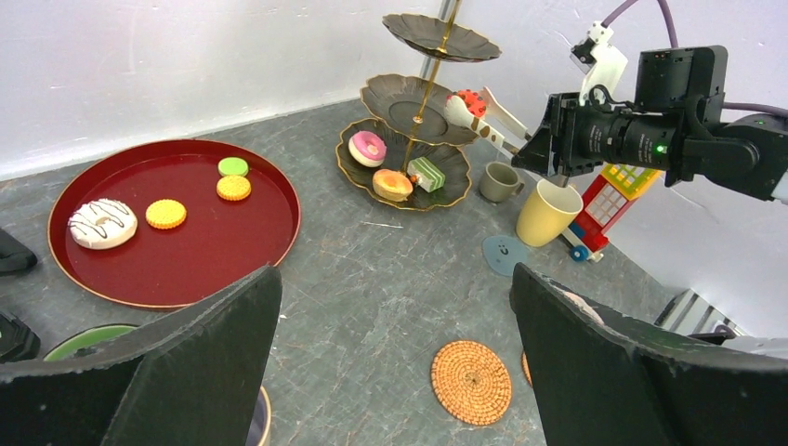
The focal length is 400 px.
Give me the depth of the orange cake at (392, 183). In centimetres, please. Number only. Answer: 64.6
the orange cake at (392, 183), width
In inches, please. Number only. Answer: 2.6
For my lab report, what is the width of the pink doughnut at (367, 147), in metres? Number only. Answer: 0.069
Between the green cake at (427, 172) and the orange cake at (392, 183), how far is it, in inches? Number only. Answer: 3.6
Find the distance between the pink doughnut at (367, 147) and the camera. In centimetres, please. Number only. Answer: 69.6
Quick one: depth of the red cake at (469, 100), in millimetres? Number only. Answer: 613
